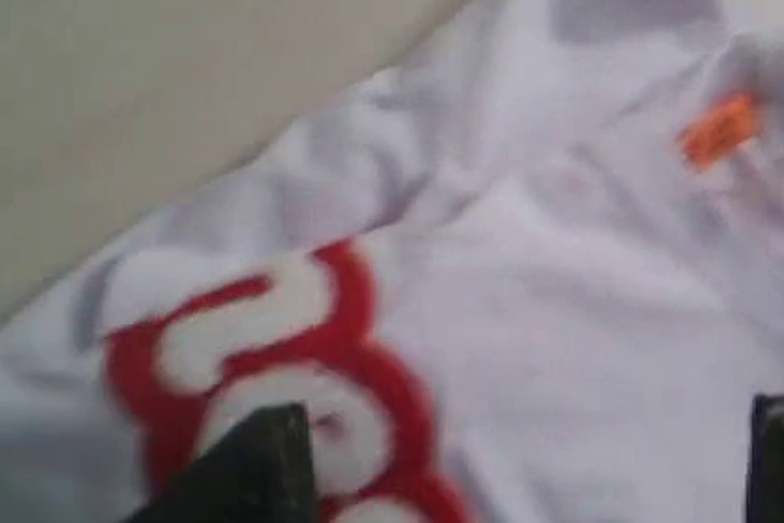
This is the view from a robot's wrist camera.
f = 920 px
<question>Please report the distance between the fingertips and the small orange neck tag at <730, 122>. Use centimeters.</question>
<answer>Roughly 24.5 centimeters</answer>
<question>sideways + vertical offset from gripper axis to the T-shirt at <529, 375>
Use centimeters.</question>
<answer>0.1 centimeters right, 7.0 centimeters down</answer>
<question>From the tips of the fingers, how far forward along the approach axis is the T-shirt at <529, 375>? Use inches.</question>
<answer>Roughly 5.7 inches</answer>
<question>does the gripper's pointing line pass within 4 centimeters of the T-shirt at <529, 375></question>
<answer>No</answer>
